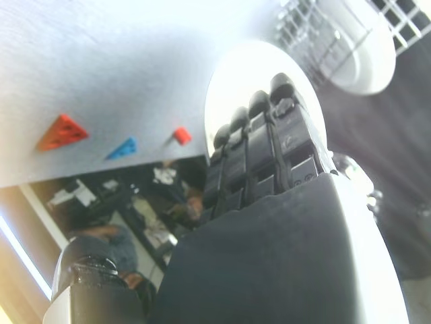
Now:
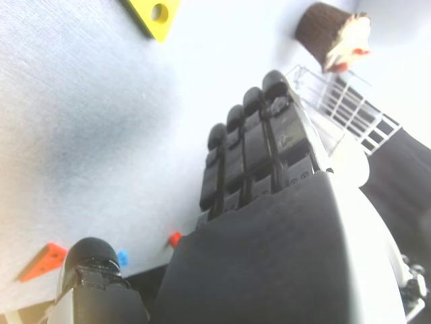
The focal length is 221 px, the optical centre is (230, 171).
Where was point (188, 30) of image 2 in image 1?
out of view
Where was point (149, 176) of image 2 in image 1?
[157, 51]
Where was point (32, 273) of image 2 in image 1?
[49, 144]
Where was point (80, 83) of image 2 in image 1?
out of view
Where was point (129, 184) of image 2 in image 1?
[137, 58]
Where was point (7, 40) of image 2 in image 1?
out of view
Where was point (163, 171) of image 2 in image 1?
[172, 47]
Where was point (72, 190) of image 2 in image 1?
[80, 53]
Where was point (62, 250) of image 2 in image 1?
[75, 124]
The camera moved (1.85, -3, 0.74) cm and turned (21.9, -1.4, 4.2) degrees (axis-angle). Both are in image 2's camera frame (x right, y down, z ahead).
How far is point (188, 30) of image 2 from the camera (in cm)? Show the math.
In image 1: out of view, so can't triangulate
Depth ≈ 16.4 cm
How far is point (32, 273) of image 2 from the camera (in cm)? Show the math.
In image 1: (49, 144)
Lens distortion: small
Corrected for the turn = (49, 144) rotated by (-21.9, 1.4, -4.2) degrees = (53, 243)
Shift in y = 243 − 273 = -30 px
Pixels from centre = 243 − 171 = 72 px
Depth = (focal length × move down − pixels from centre × move ahead) / shift = (221 × (-3) − 72 × 0.74) / (-30) = (-663 − 53.28) / (-30) = -716.28 / (-30) = 23.9 cm
